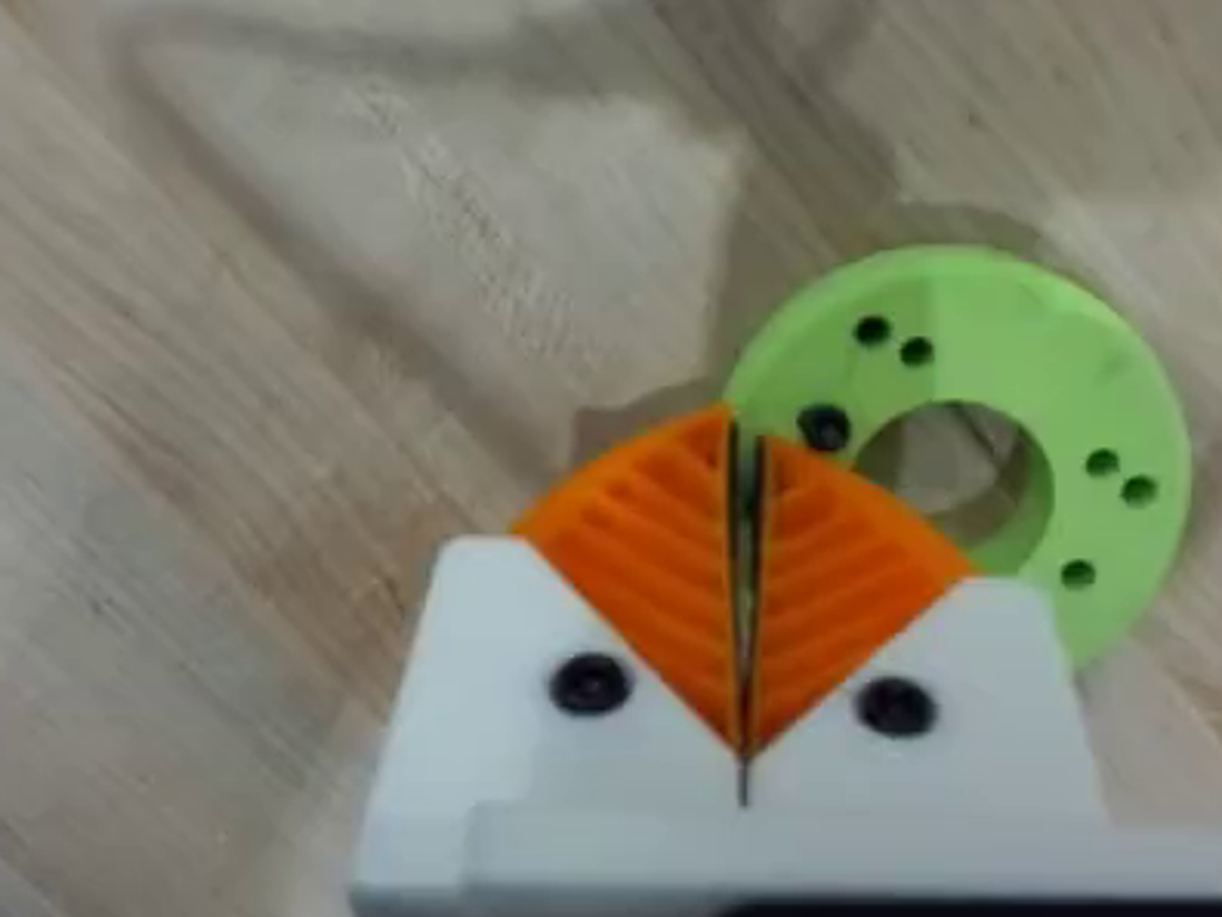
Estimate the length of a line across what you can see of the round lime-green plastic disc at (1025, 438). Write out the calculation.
True span ≈ 8.7 cm
Endpoints: (812, 284), (1175, 546)
Apparent span = √((1175 − 812)² + (546 − 284)²) = 448 px
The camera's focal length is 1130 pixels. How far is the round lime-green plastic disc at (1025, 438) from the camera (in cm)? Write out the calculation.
Depth = focal length × true span / apparent span = 1130 × 8.7 / 448 = 21.9 cm
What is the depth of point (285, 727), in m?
0.242
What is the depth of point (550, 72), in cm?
20.8
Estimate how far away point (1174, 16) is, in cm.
20.5
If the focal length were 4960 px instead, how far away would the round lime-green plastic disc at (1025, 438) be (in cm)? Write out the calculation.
Depth = focal length × true span / apparent span = 4960 × 8.7 / 448 = 96.3 cm
